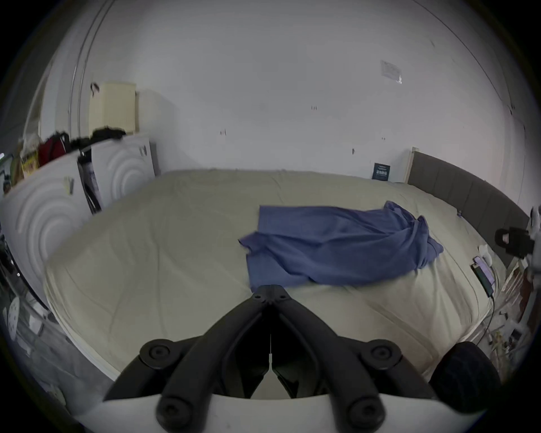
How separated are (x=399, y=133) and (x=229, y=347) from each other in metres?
1.626

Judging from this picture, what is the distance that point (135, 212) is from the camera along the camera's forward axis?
0.484 meters

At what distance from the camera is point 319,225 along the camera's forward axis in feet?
1.477

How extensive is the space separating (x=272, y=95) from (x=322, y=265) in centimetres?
111.5

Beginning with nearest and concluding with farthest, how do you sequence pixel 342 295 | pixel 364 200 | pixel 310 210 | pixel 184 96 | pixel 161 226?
1. pixel 342 295
2. pixel 161 226
3. pixel 310 210
4. pixel 364 200
5. pixel 184 96

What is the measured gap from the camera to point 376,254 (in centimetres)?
32.7

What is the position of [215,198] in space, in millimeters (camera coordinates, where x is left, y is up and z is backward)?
(214, 73, -601)

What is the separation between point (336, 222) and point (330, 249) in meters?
0.131

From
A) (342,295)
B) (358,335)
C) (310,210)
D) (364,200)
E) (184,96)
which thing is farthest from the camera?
(184,96)

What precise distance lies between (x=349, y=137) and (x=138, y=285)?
139.4 cm

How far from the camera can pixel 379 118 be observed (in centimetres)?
91.8

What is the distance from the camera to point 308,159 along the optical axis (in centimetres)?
112.0

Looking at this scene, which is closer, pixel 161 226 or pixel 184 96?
pixel 161 226

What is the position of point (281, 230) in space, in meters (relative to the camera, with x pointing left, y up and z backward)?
(-0.028, -0.036, -0.423)

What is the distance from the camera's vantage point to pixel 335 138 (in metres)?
1.034

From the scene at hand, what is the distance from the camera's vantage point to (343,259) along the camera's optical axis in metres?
0.331

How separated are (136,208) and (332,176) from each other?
1.115 meters

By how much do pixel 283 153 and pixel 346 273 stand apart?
99.9 cm

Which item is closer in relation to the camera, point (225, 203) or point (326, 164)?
point (225, 203)

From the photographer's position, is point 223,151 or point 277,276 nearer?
point 277,276

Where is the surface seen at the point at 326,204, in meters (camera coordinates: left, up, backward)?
(-0.218, 0.050, -0.594)

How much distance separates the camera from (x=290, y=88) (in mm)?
872

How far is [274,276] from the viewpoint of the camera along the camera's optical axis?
0.972 feet
